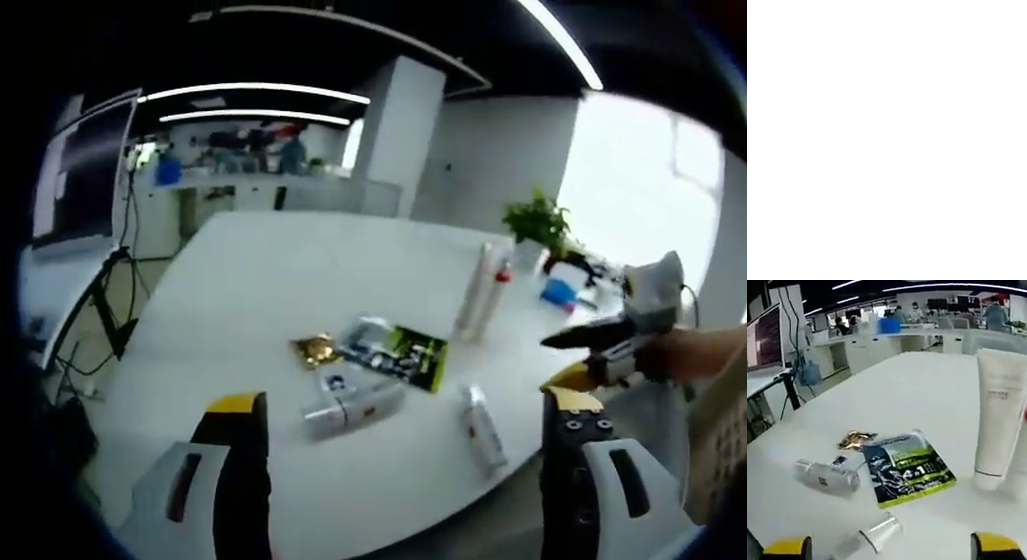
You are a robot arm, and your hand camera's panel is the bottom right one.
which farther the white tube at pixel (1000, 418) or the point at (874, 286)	point at (874, 286)
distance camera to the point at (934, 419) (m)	0.428
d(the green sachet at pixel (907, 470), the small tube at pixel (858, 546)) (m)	0.151
